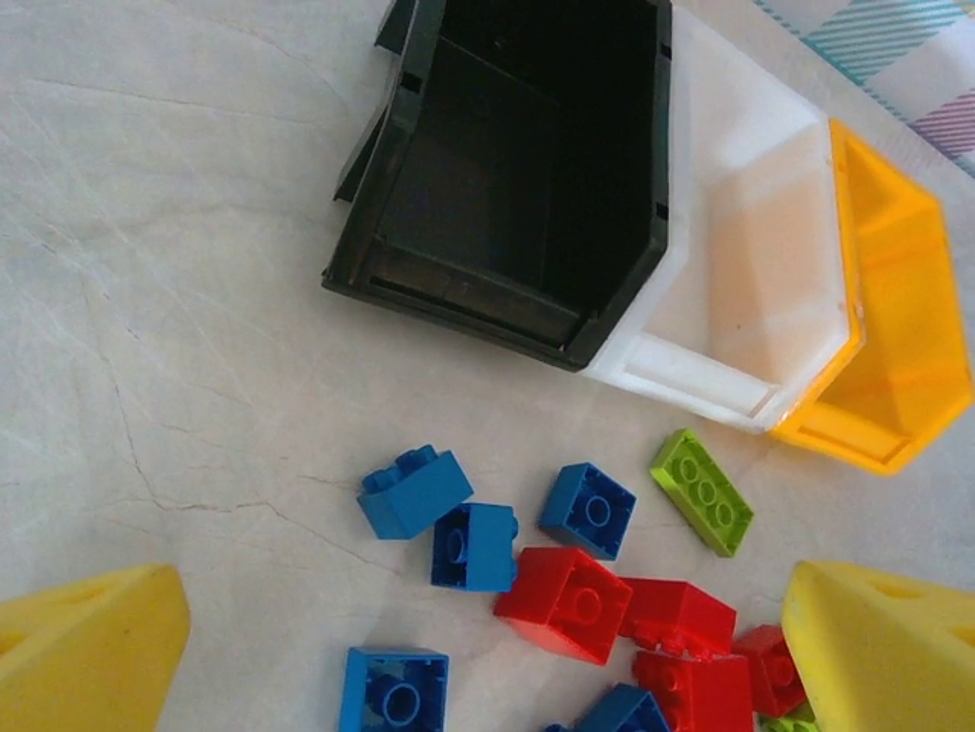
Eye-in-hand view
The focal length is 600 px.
How far ahead along the tool axis is the black bin at x=503, y=182 from the TCP? Answer in a sentence. Answer: In the pointing direction, the distance still to close between the jaws and the black bin at x=503, y=182 is 25.1 cm.
The black bin at x=503, y=182: how far above or below the gripper axis, as the wrist camera sees it? Answer in a sentence. Answer: The vertical component of the black bin at x=503, y=182's offset from the gripper axis, in the wrist image, is 2.3 cm up.
Horizontal and vertical move so the jaws point at the red lego at x=567, y=603? Answer in a sentence. Answer: The alignment correction needed for the red lego at x=567, y=603 in the tool frame is 3.3 cm to the right and 10.5 cm down.
Should the TCP slide left or right to align with the orange-yellow bin at x=895, y=388? Answer in a sentence. Answer: Horizontally, the orange-yellow bin at x=895, y=388 is offset from the gripper to the right.
Which direction and how far sideways to align the fingertips with the blue brick at x=407, y=494? Answer in a sentence. Answer: In the left-right direction, the blue brick at x=407, y=494 is displaced from the claw by 2.6 cm to the left.
